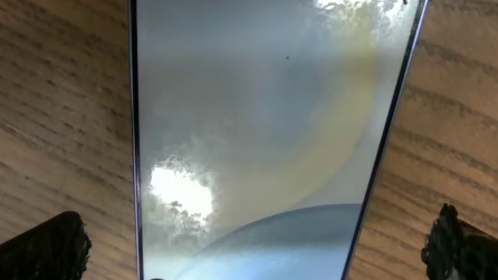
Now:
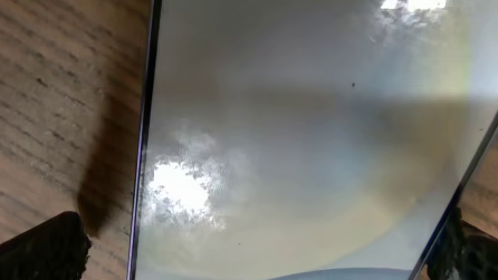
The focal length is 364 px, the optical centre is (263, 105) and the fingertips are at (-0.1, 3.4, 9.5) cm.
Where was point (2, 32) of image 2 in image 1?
[18, 47]
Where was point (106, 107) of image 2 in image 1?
[103, 97]
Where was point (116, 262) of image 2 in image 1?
[125, 227]
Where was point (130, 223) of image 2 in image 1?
[132, 191]
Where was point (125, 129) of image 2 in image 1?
[120, 114]
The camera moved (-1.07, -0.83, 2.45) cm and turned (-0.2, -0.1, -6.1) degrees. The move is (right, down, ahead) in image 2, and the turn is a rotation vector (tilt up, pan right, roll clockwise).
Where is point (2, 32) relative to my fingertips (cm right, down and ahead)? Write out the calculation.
Same point in image 1: (18, 47)
Lens distortion: small
With the camera's turn undone = (18, 47) rotated by (0.2, 0.1, 6.1) degrees = (26, 20)
Disparity in x = 26 - 2 = 24 px
Pixels from centre = 26 - 263 = -237 px
Depth = (focal length * move right - pixels from centre * move ahead) / disparity = (364 * (-1.07) - (-237) * 2.45) / 24 = (-389.48 - (-580.65)) / 24 = 191.17 / 24 = 8.0 cm
Right of the camera = (x - centre x) * depth / focal length = (2 - 263) * 8.0 / 364 = -5.7 cm
Down from the camera = (y - centre y) * depth / focal length = (32 - 105) * 8.0 / 364 = -1.6 cm
From the fingertips = (right, down, depth) - fingertips = (-5.7, -1.6, 8.0) - (-0.1, 3.4, 9.5) = (-5.6, -5.0, -1.5) cm
Between the fingers? no
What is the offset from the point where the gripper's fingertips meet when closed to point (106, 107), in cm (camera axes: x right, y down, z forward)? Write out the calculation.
Same point in image 1: (103, 97)
Lens distortion: small
With the camera's turn undone = (103, 97) rotated by (0.2, 0.1, 6.1) degrees = (106, 79)
Disparity in y = 79 - 107 = -28 px
Pixels from centre = 79 - 105 = -26 px
Depth = (focal length * move down - pixels from centre * move ahead) / disparity = (364 * (-0.83) - (-26) * 2.45) / (-28) = (-302.12 - (-63.7)) / (-28) = -238.42 / (-28) = 8.5 cm
Right of the camera = (x - centre x) * depth / focal length = (106 - 263) * 8.5 / 364 = -3.7 cm
Down from the camera = (y - centre y) * depth / focal length = (107 - 105) * 8.5 / 364 = 0.0 cm
From the fingertips = (right, down, depth) - fingertips = (-3.7, 0.0, 8.5) - (-0.1, 3.4, 9.5) = (-3.6, -3.4, -1.0) cm
Between the fingers? no
